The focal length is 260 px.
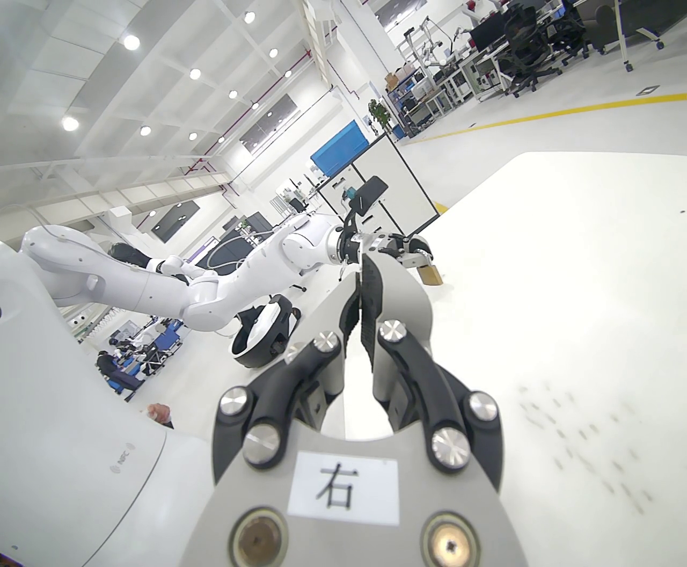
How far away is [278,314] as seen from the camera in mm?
2160

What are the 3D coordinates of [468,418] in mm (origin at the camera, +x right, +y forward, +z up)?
(31, 64, -39)

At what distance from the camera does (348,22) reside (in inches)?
163.30

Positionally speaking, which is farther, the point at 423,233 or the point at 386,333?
the point at 423,233

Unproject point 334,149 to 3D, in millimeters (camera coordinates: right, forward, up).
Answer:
(-109, 1955, 899)

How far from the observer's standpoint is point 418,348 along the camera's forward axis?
84 millimetres

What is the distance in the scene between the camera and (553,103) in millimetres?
2470

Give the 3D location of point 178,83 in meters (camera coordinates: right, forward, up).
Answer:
(-2.531, 3.576, 2.710)

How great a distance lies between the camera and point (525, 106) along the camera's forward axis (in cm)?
296.3

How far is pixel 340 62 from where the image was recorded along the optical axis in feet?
17.73

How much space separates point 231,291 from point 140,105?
4.52 meters

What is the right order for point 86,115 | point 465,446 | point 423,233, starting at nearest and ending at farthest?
point 465,446
point 423,233
point 86,115

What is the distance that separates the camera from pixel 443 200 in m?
2.55

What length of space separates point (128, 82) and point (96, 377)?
4.24 metres

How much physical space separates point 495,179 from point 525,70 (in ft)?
13.53

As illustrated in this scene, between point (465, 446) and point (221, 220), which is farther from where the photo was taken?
point (221, 220)

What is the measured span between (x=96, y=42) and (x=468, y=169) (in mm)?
4007

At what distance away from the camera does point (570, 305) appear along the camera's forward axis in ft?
0.89

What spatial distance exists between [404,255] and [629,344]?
276 mm

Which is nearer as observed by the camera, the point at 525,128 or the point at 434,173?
the point at 525,128

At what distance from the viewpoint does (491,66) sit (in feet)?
12.32

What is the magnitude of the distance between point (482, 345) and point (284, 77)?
691.7 cm

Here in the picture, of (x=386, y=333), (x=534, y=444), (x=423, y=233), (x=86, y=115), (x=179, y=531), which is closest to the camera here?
(x=386, y=333)
